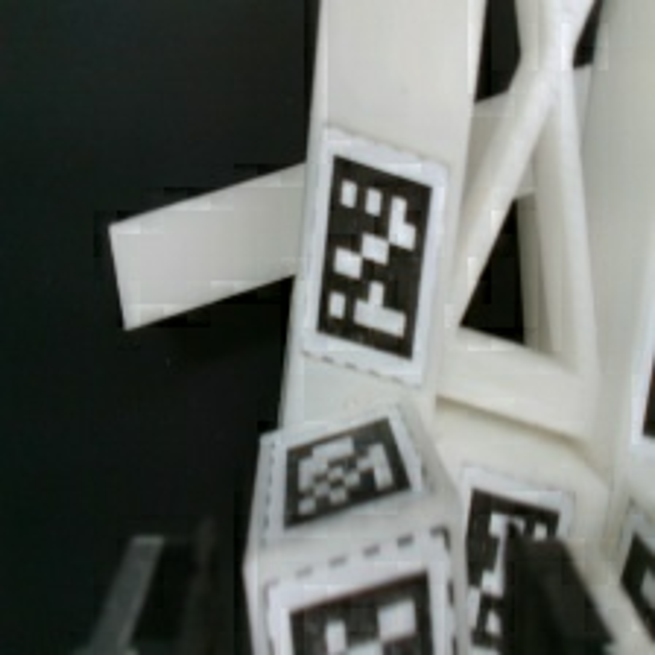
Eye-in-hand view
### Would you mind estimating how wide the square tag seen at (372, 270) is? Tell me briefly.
Roughly 2.4 centimetres.

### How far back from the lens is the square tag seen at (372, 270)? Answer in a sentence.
That's 9.0 centimetres.

